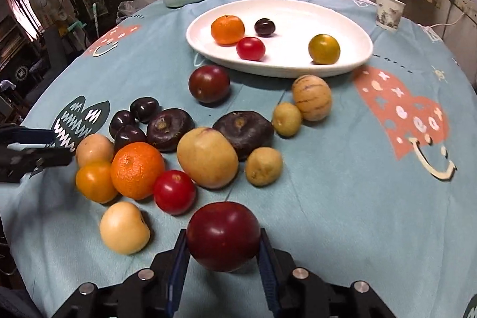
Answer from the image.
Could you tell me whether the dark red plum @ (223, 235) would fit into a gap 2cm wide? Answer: no
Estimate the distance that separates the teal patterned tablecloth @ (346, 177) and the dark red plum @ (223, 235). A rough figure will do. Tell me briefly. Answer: About 11cm.
